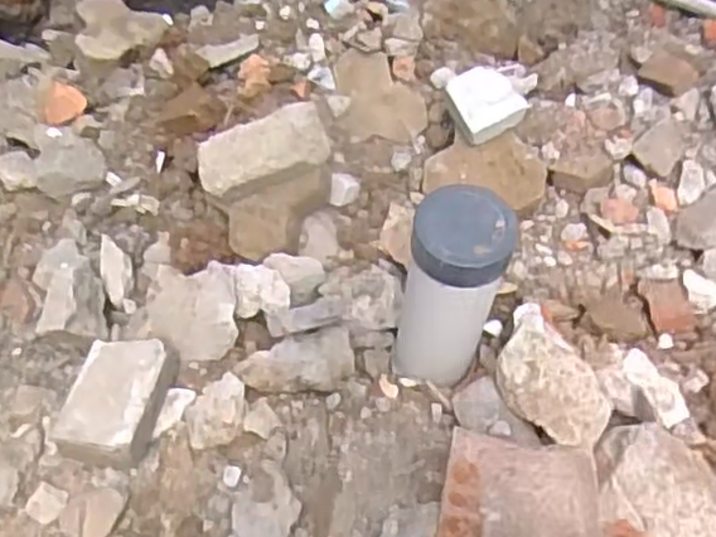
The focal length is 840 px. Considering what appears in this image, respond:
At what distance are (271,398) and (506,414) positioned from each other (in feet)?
1.056

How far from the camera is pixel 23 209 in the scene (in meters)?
1.433

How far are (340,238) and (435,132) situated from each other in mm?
270

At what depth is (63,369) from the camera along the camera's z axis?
1246 millimetres

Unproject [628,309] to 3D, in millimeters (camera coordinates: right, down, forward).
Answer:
(392, 59, 1229)

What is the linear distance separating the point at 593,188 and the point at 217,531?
0.837 m

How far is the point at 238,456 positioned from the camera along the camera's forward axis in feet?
3.677

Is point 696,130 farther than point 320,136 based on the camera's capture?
Yes

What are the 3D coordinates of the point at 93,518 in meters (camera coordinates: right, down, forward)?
(-0.332, 0.315, 1.057)

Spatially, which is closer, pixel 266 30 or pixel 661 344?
pixel 661 344

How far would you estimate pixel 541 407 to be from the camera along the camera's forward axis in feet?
3.612

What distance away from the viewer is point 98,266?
52.40 inches

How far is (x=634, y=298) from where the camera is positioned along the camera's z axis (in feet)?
4.100

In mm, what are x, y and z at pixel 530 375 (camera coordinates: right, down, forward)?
(224, 139, 1102)

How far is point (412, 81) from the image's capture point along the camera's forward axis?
1518mm

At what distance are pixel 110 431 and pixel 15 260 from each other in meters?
0.431

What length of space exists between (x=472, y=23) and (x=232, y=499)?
0.994 meters

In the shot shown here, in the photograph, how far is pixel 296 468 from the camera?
1.105 m

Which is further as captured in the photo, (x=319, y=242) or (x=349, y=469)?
(x=319, y=242)

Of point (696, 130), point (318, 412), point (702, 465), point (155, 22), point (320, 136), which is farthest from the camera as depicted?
point (155, 22)

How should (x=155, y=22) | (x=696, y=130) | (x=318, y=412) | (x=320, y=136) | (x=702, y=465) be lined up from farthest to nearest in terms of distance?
1. (x=155, y=22)
2. (x=696, y=130)
3. (x=320, y=136)
4. (x=318, y=412)
5. (x=702, y=465)

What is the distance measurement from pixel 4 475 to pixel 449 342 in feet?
1.997

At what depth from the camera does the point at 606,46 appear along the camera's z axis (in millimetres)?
1550
